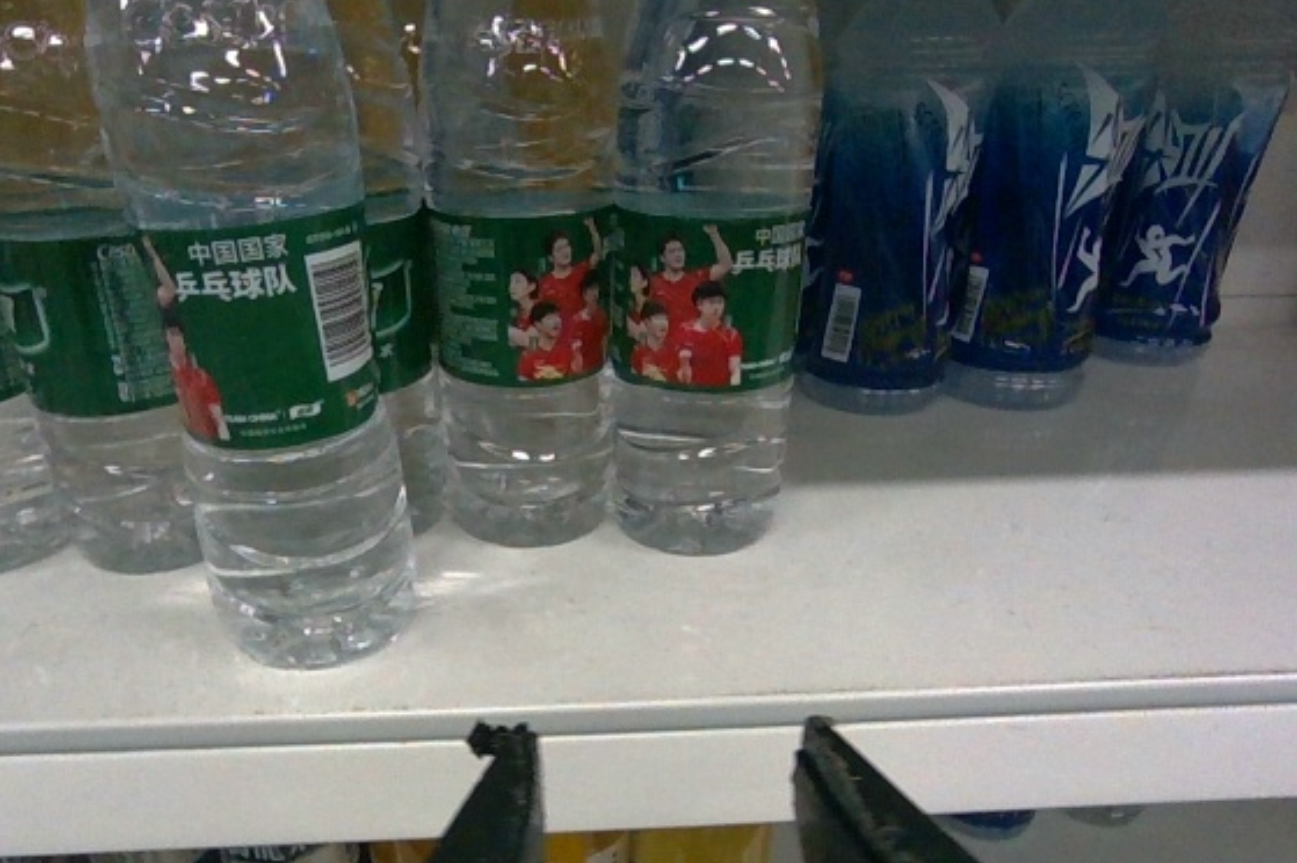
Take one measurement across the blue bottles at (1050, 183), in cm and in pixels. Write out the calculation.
Physical size ≈ 6.0 cm
Endpoints: (975, 170), (1112, 194)
Size in the image = √((1112 − 975)² + (194 − 170)²) = 139 px
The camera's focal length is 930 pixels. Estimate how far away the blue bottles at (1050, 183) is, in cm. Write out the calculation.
Distance from the camera = focal length × physical size / size in the image = 930 × 6.0 / 139 = 40.1 cm
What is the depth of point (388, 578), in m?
0.279
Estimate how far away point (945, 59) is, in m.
0.383
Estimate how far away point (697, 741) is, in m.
0.258
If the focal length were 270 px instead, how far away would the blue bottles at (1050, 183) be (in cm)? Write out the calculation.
Distance from the camera = focal length × physical size / size in the image = 270 × 6.0 / 139 = 11.7 cm
